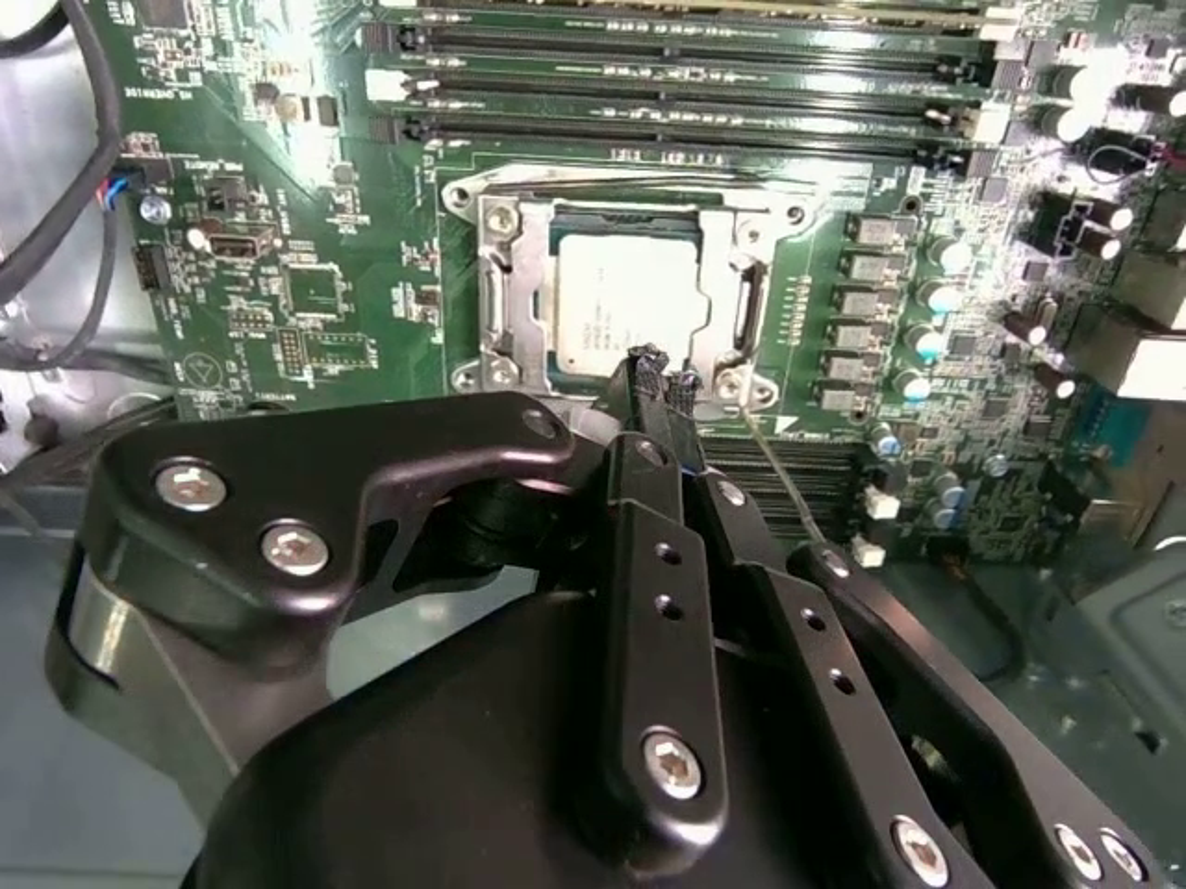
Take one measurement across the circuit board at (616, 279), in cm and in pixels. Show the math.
Actual size: about 28.4 cm
Edge pixels: (141, 279), (1112, 279)
Apparent size = 1112 - 141 = 971 px
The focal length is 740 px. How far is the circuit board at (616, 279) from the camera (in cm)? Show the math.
Distance = focal length * actual size / apparent size = 740 * 28.4 / 971 = 21.6 cm
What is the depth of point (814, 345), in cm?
22.5
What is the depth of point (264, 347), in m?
0.229
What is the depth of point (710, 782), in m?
0.064
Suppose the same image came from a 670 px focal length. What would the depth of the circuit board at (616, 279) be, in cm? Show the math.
Distance = focal length * actual size / apparent size = 670 * 28.4 / 971 = 19.6 cm
